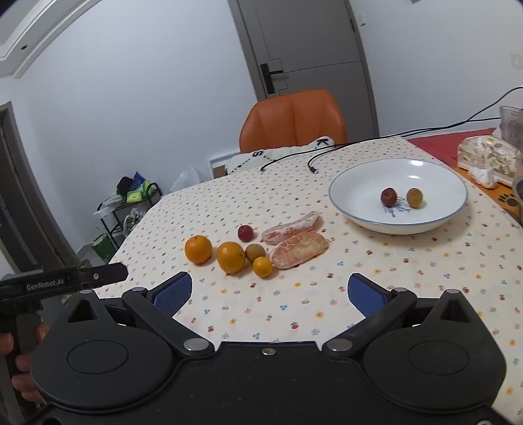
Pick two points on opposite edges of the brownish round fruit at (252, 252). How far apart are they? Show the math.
Physical size ≈ 2.5 cm
Edge pixels: (245, 256), (263, 247)
Size in pixels = √((263 - 245)² + (256 - 247)²) = 20 px
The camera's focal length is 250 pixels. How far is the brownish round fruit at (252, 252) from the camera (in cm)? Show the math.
Depth = focal length · physical size / size in pixels = 250 · 2.5 / 20 = 31.2 cm
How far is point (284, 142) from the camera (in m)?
1.048
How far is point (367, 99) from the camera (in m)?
1.648
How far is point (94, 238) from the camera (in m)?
2.185
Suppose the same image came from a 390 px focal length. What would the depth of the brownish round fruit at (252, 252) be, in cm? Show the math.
Depth = focal length · physical size / size in pixels = 390 · 2.5 / 20 = 48.8 cm
